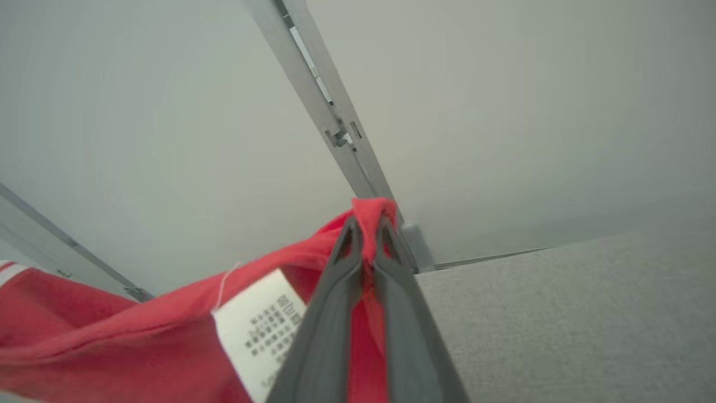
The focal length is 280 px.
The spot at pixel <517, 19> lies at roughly 36.4 cm from the camera.
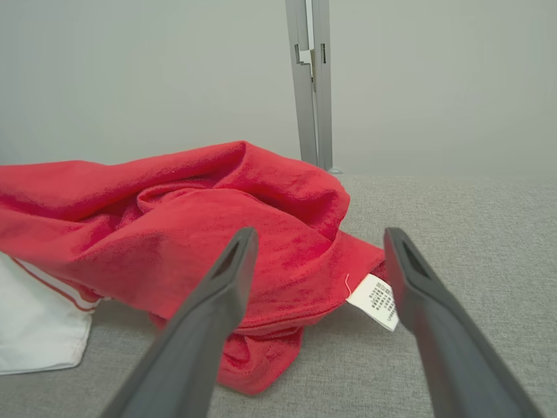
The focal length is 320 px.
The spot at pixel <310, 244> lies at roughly 20.5 cm from the camera.
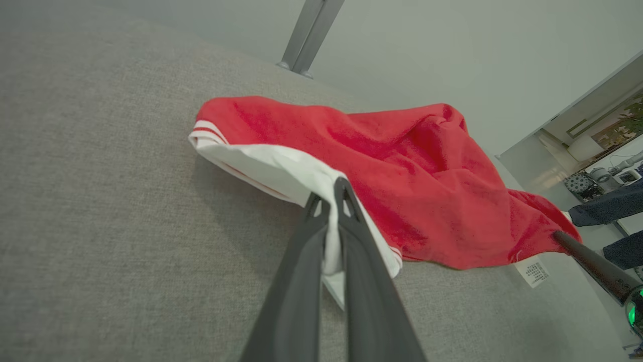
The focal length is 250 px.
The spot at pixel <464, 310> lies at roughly 21.1 cm from the camera.
